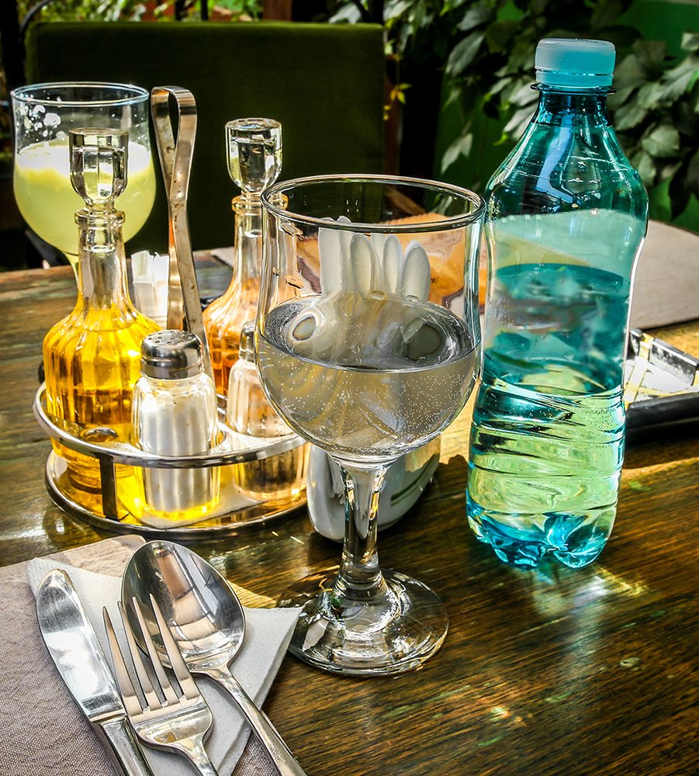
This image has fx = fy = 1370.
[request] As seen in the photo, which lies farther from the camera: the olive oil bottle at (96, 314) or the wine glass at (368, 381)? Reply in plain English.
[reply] That's the olive oil bottle.
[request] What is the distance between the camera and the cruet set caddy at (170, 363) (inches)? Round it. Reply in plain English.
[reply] Around 22 in.
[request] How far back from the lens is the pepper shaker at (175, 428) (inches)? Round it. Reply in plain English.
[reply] About 23 in.
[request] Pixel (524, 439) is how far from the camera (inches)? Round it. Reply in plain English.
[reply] 24 in from the camera.
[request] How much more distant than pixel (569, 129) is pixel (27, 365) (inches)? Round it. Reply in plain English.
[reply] By about 7 in.
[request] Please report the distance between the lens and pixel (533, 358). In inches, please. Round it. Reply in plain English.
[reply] Its depth is about 23 in.
